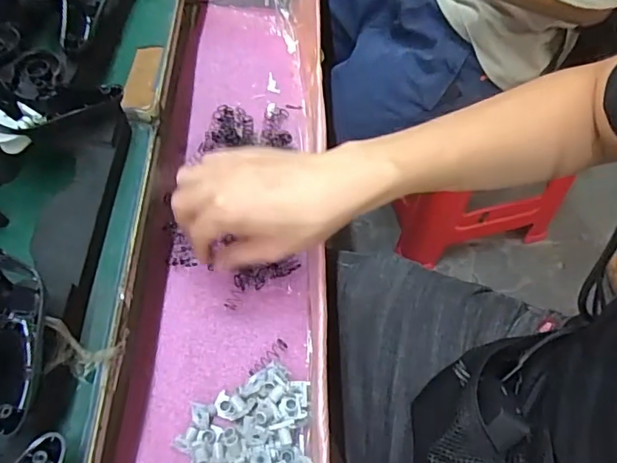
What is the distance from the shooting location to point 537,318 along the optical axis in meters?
0.512

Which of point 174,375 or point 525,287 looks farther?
point 525,287

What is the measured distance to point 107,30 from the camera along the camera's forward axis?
0.473m

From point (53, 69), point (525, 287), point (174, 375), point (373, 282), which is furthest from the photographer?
point (525, 287)

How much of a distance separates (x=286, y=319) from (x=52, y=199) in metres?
0.217

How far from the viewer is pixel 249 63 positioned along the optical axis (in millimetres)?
604

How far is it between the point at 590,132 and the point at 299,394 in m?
0.308

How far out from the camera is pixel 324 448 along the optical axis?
36.6cm

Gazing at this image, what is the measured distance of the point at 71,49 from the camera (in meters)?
0.415

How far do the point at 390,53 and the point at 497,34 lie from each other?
0.148 meters

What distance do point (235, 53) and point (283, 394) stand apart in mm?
410

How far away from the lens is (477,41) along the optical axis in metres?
0.680

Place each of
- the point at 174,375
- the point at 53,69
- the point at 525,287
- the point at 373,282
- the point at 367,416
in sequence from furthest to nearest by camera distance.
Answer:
the point at 525,287 > the point at 373,282 > the point at 367,416 > the point at 174,375 > the point at 53,69

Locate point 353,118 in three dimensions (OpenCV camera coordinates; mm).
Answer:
(66, -167, 743)

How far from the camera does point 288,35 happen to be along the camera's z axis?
639 mm

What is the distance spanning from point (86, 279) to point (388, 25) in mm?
643

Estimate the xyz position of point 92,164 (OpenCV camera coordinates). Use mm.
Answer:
(-170, -53, 397)

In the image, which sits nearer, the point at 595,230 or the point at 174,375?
the point at 174,375

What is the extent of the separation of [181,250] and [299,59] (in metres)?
0.293

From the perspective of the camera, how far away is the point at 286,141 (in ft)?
1.783

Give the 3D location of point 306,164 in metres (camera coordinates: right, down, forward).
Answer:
(-0.001, -0.049, 0.372)

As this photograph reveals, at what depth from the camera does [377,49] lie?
0.762 metres

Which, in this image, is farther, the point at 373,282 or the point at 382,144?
the point at 373,282
